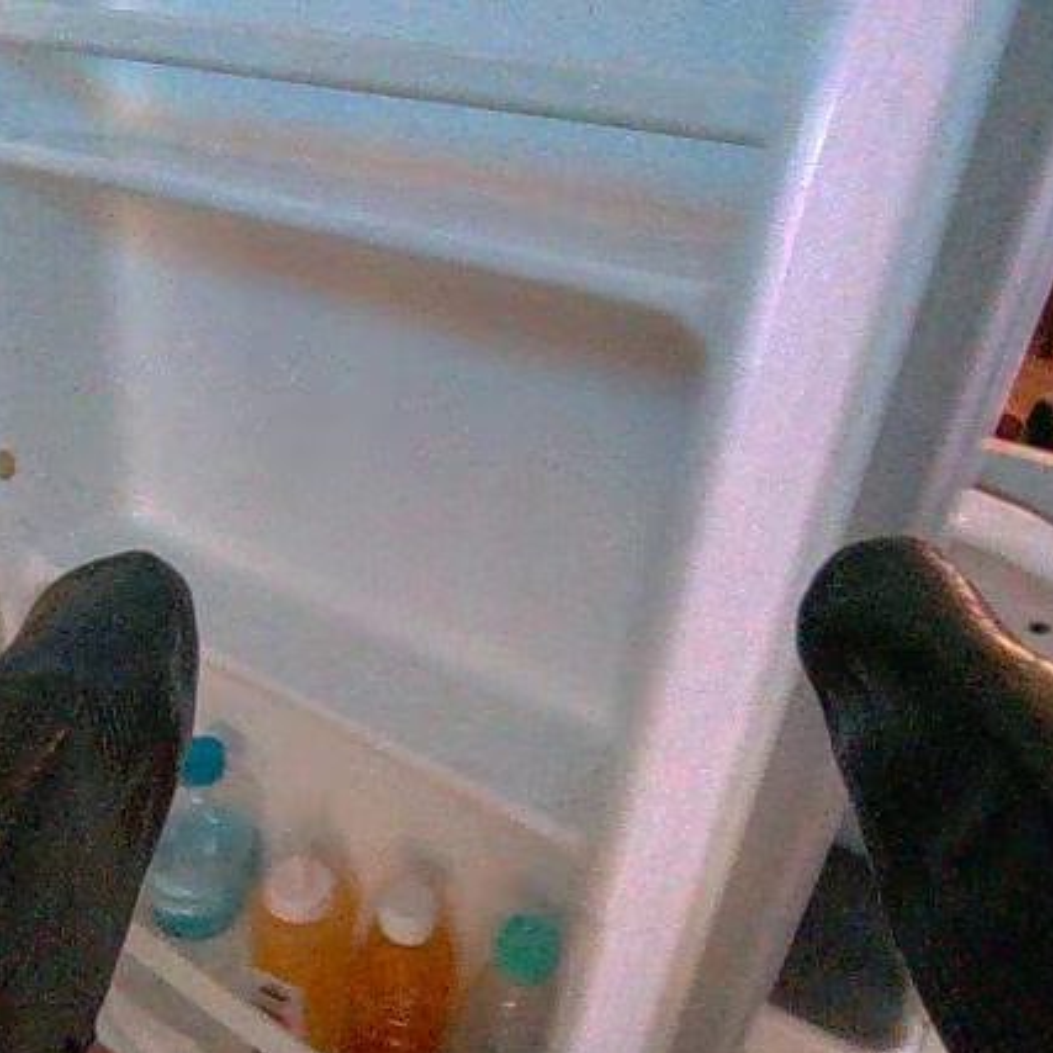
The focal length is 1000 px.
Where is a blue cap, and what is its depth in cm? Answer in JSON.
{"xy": [213, 753], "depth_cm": 54.6}
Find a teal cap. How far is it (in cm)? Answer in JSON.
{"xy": [531, 938], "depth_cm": 47.0}
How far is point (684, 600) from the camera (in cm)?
27.2
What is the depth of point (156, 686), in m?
0.09
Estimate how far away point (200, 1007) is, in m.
0.56
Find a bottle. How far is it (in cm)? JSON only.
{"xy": [405, 967], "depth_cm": 49.8}
